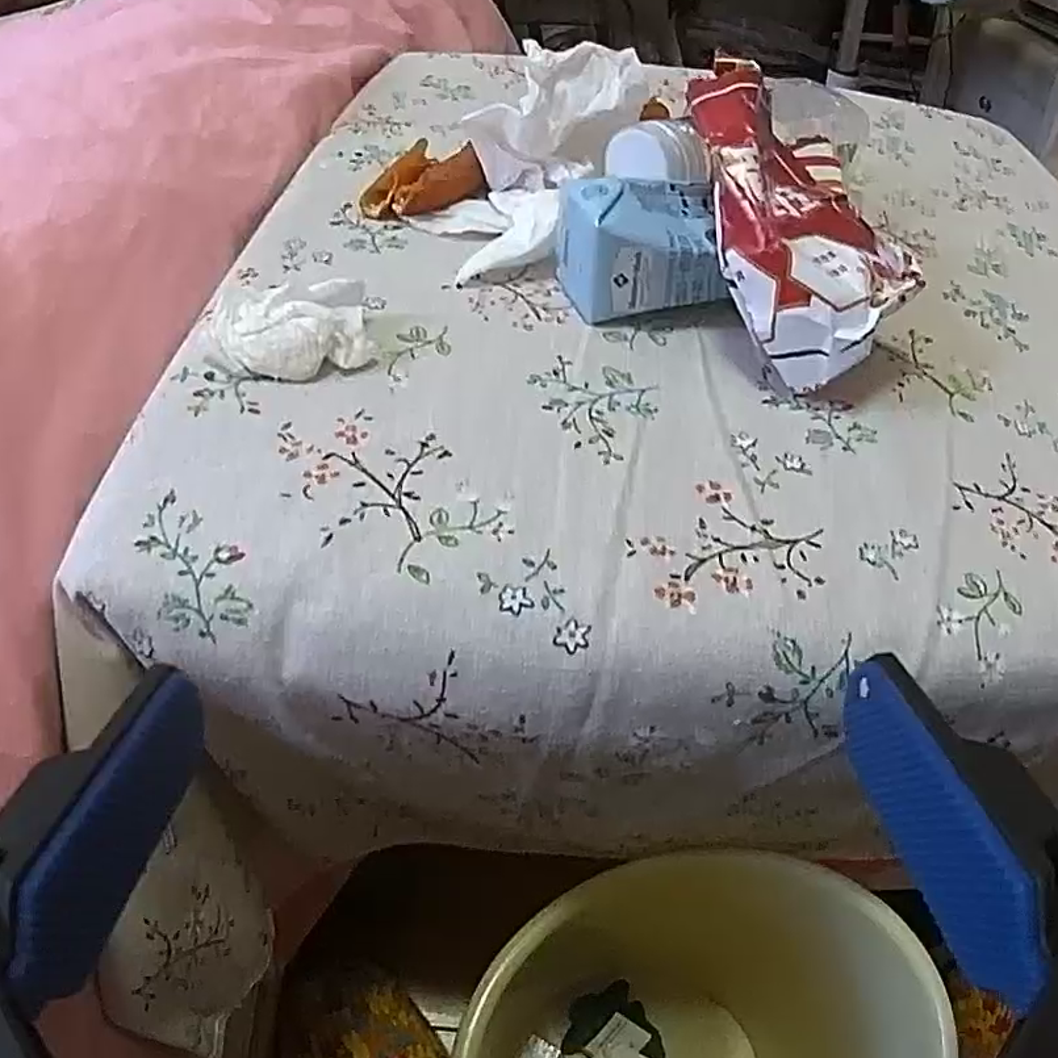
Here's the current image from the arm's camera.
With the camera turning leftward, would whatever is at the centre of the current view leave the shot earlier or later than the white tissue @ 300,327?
earlier
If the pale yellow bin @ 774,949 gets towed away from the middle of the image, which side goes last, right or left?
left
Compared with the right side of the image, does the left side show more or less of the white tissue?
more
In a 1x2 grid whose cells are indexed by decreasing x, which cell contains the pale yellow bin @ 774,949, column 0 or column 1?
column 0
